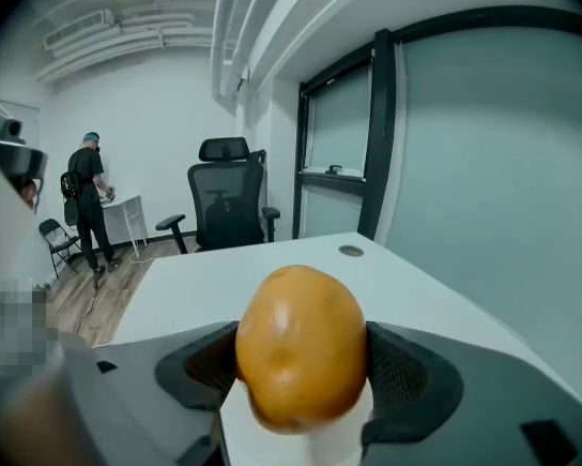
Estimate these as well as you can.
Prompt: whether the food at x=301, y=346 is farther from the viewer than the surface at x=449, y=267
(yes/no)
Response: no

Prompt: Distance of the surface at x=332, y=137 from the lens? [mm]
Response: The camera sees the surface at x=332, y=137 at a depth of 1165 millimetres.

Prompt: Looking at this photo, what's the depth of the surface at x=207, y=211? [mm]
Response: The estimated depth of the surface at x=207, y=211 from the camera is 1090 millimetres.

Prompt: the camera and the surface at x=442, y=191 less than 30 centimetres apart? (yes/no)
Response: no

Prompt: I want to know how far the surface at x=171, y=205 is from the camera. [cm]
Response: The range from the camera to the surface at x=171, y=205 is 215 centimetres.

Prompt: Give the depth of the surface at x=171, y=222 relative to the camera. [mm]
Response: From the viewpoint of this photo, the surface at x=171, y=222 is 734 millimetres away.

